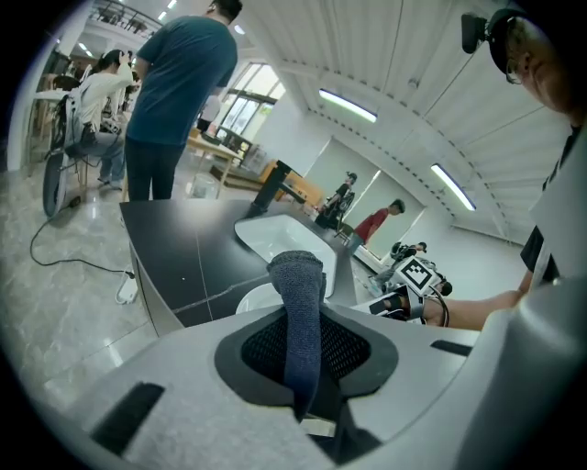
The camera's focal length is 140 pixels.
Between the plate seen at (259, 296) and the point at (319, 163), how far is it? Round it.
Answer: ~4.6 m
Need depth of the plate seen at (259, 296) from the camera. Round it.
Answer: ~0.2 m
Depth of the point at (369, 262) from the viewer? Round it.
Answer: ~3.9 m
Using depth, how far is the point at (251, 270) from the point at (369, 262)? Round it.
Answer: ~4.4 m
What's the camera depth reading for the point at (397, 159)? Round it.
Answer: ~3.1 m
0.2 m — is the cloth seen at (300, 308) closer than that to the camera? (yes/no)
Answer: Yes
nearer the camera? the point at (371, 130) or the point at (341, 179)
Answer: The point at (371, 130)
In this photo, does the point at (251, 270) lie less than 0.34 m from the point the shot was taken from? (yes/no)
Answer: Yes
